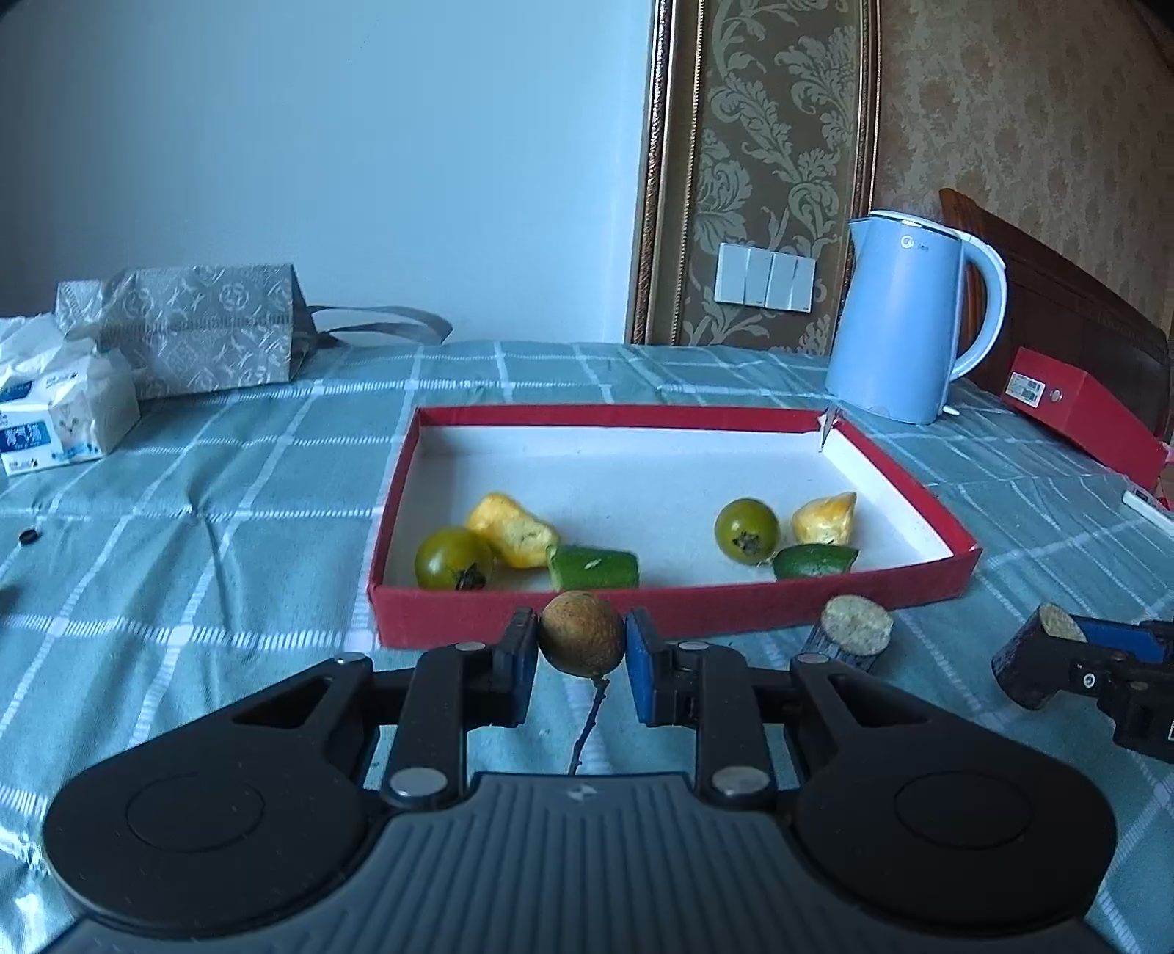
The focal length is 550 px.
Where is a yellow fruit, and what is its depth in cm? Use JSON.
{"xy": [519, 538], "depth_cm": 24.2}
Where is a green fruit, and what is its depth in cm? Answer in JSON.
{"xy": [748, 525], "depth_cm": 26.5}
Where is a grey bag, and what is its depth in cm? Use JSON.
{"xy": [197, 329], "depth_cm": 42.2}
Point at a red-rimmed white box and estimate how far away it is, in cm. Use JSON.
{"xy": [642, 478], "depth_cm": 35.0}
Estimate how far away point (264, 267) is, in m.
0.416
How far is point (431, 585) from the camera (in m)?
0.221
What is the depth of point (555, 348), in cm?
62.5
